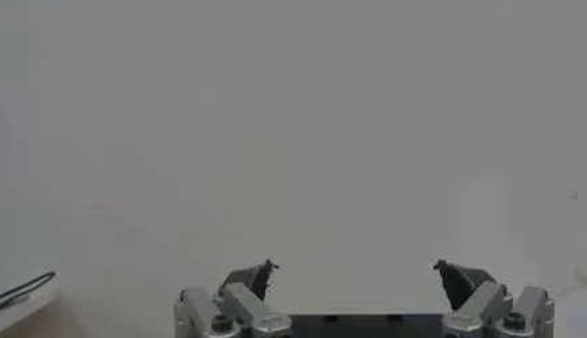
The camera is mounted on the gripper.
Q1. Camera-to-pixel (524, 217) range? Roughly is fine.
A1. 59 cm

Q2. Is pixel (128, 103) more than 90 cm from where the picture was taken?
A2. nope

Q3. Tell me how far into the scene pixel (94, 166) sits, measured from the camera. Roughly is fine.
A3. 64 cm

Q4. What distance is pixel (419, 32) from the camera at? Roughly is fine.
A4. 58 cm

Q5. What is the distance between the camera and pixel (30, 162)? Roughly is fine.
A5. 65 cm

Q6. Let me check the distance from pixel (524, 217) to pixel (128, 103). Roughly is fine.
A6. 57 cm

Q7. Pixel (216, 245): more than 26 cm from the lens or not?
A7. yep

